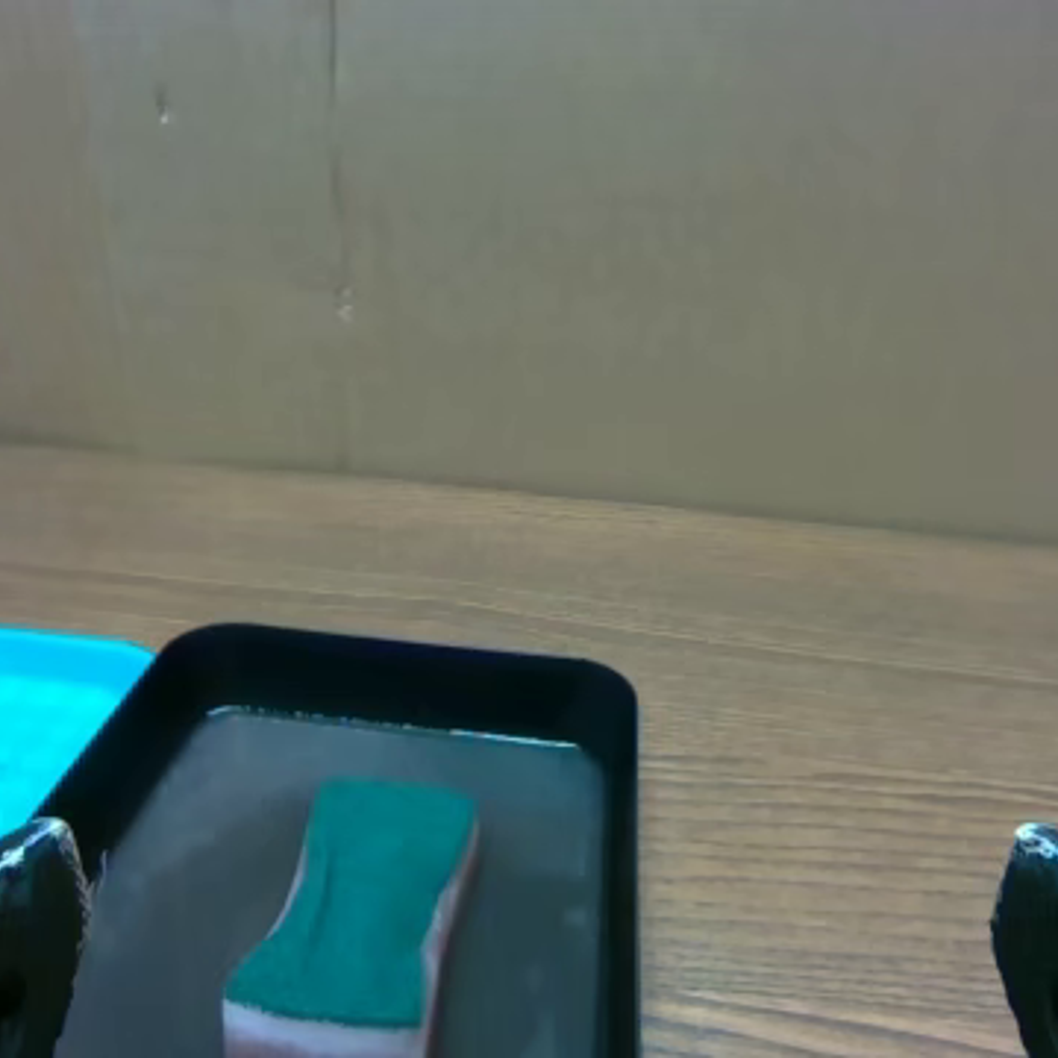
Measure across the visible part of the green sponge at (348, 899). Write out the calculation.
True size ≈ 4.8 cm
Opposite edges: (294, 884), (447, 927)
Size in pixels = √((447 - 294)² + (927 - 884)²) = 159 px
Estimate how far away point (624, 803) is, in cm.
33.8
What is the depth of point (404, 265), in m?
0.570
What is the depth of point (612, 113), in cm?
52.0
